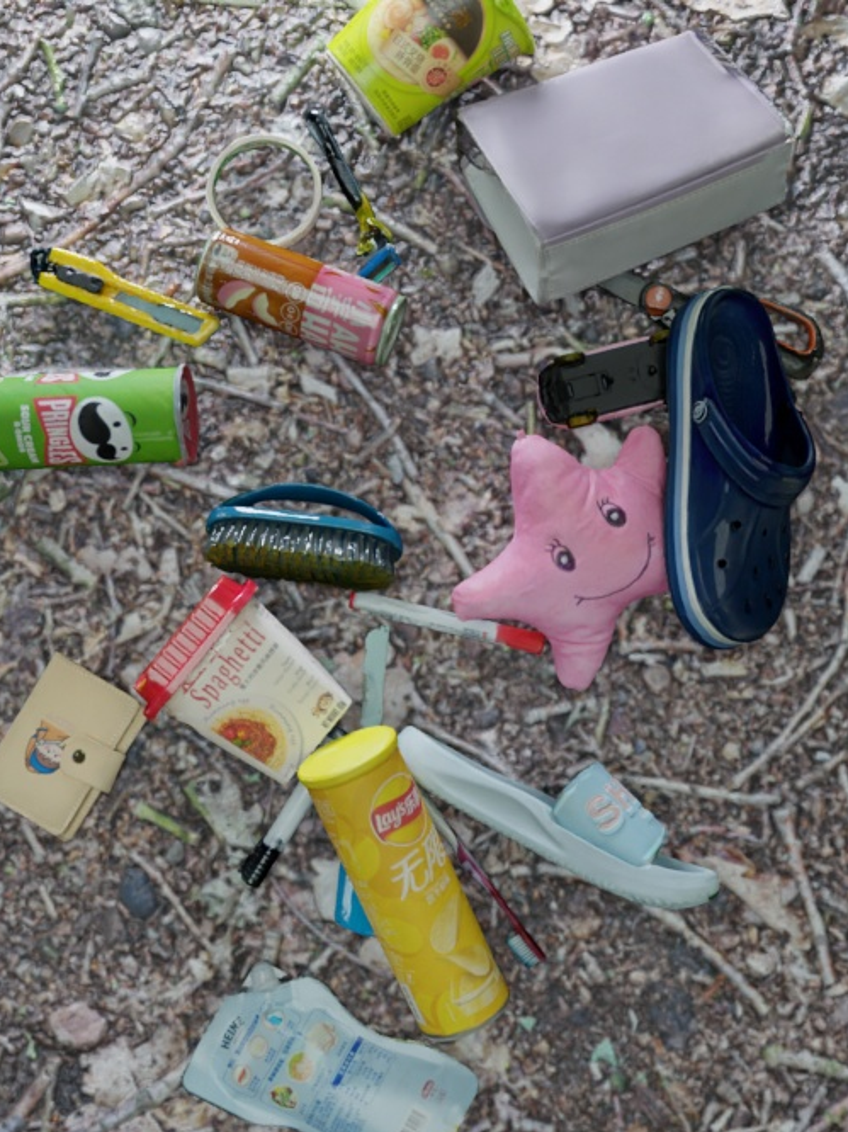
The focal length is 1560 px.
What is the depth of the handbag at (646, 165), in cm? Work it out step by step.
Edges: (482, 217), (766, 95)
Physical size parallel to the image plane ≈ 21.8 cm
Size in pixels = sqrt((766 - 482)^2 + (217 - 95)^2) = 309 px
Distance from the camera = focal length * physical size / size in pixels = 1560 * 21.8 / 309 = 110.1 cm
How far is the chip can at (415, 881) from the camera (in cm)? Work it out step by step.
Edges: (338, 739), (479, 1027)
Physical size parallel to the image plane ≈ 21.9 cm
Size in pixels = sqrt((479 - 338)^2 + (1027 - 739)^2) = 321 px
Distance from the camera = focal length * physical size / size in pixels = 1560 * 21.9 / 321 = 106.4 cm
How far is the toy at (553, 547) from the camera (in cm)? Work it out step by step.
Edges: (558, 444), (560, 683)
Physical size parallel to the image plane ≈ 16.8 cm
Size in pixels = sqrt((560 - 558)^2 + (683 - 444)^2) = 239 px
Distance from the camera = focal length * physical size / size in pixels = 1560 * 16.8 / 239 = 109.7 cm
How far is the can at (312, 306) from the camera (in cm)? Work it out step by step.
Edges: (201, 258), (399, 332)
Physical size parallel to the image plane ≈ 15.3 cm
Size in pixels = sqrt((399 - 201)^2 + (332 - 258)^2) = 211 px
Distance from the camera = focal length * physical size / size in pixels = 1560 * 15.3 / 211 = 113.1 cm
